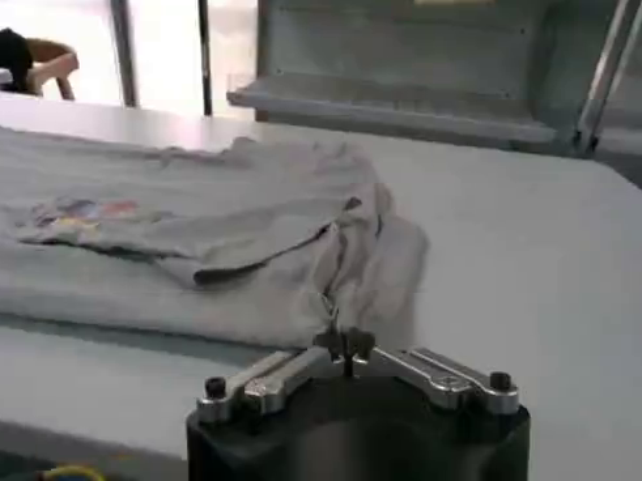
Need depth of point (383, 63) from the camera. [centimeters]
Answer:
148.3
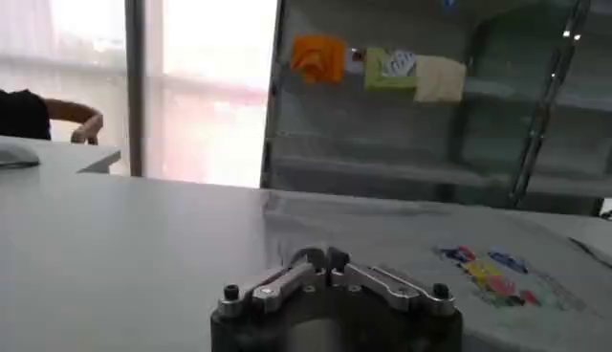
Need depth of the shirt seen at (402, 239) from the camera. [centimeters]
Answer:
50.5
